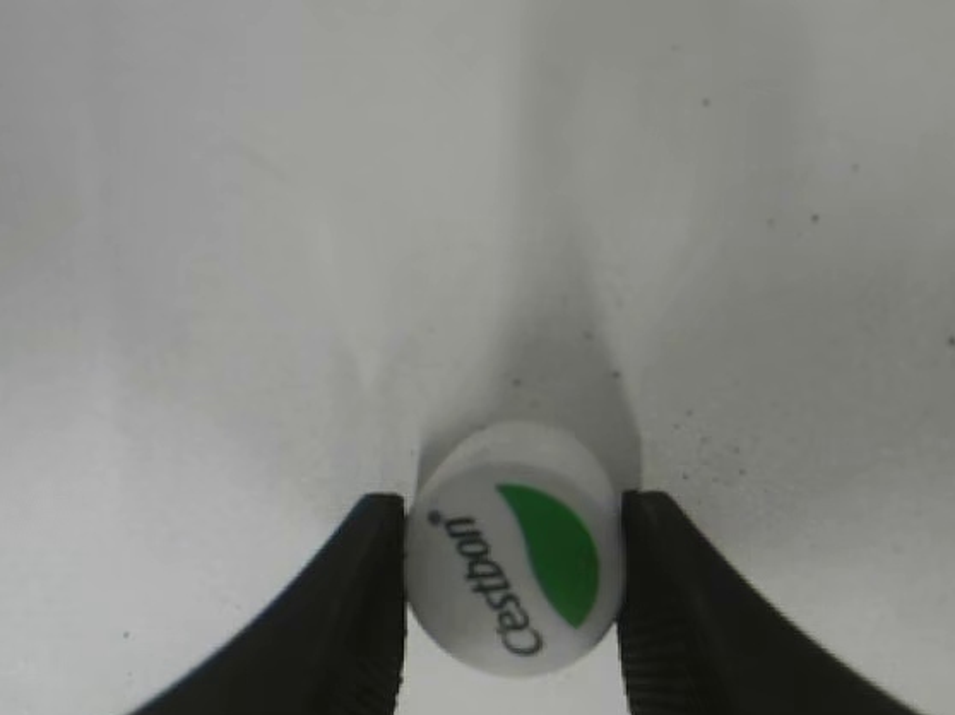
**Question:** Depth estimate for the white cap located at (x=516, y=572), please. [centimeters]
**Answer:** ~11 cm.

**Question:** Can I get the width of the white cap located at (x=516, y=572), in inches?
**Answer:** ~1 in.

